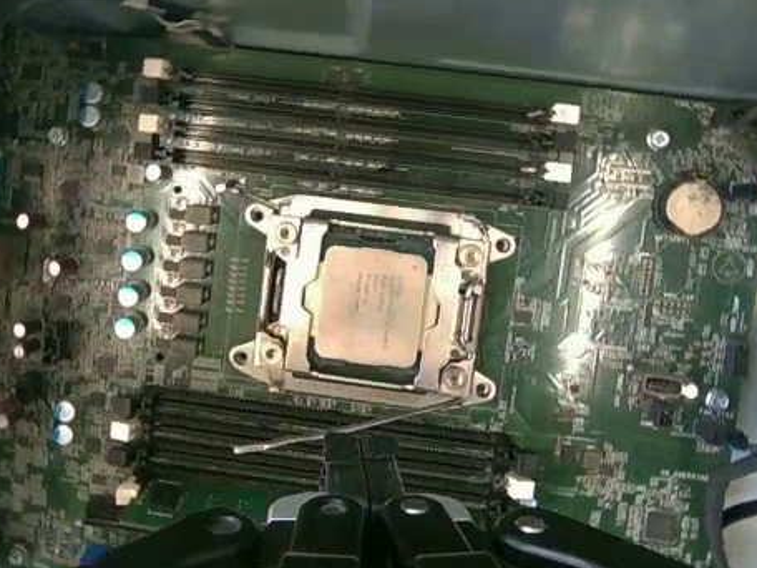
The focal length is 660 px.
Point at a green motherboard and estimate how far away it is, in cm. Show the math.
Pixel: (146, 158)
Edge pixels: (5, 312), (744, 358)
Size in the image = √((744 - 5)² + (358 - 312)²) = 740 px
Real size ≈ 28.3 cm
Depth = focal length · real size / size in the image = 660 · 28.3 / 740 = 25.2 cm
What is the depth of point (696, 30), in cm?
16.5
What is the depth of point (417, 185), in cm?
24.9
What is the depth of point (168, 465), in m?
0.257
